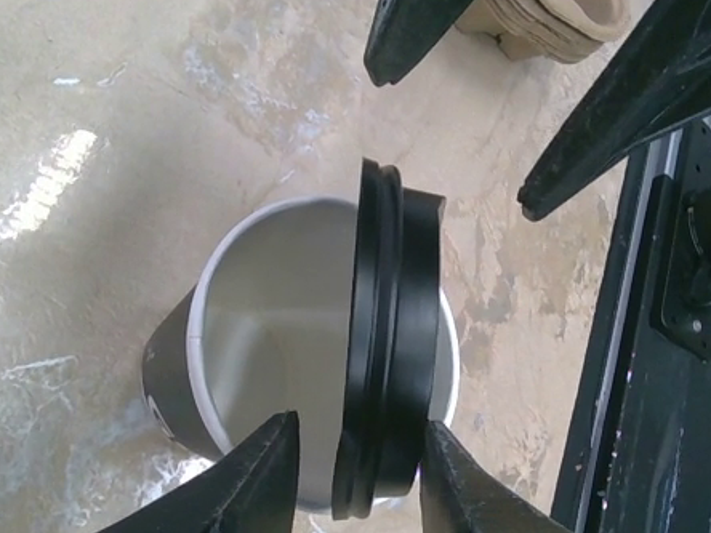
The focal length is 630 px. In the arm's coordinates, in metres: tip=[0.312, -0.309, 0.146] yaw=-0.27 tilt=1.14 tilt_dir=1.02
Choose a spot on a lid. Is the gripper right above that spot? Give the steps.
Lid: pixel (397, 269)
Spot straight below the gripper: (356, 429)
Gap right in the image: about -0.003 m
Gap up in the image: about 0.032 m
Image right, in the arm's axes = (cos(yaw), sin(yaw)) = (cos(-0.27), sin(-0.27)) = (0.964, -0.267)
Image up, in the arm's axes = (-sin(yaw), cos(yaw)) = (0.267, 0.964)
Move = gap right * image right + gap up * image up = -0.003 * (0.964, -0.267) + 0.032 * (0.267, 0.964) = (0.006, 0.032) m
New position = tip + move = (0.312, -0.309) + (0.006, 0.032) = (0.318, -0.277) m
Length of the move = sqrt(0.006^2 + 0.032^2) = 0.033 m
Lined up (within 0.02 m)? 0.033 >= 0.02, so no
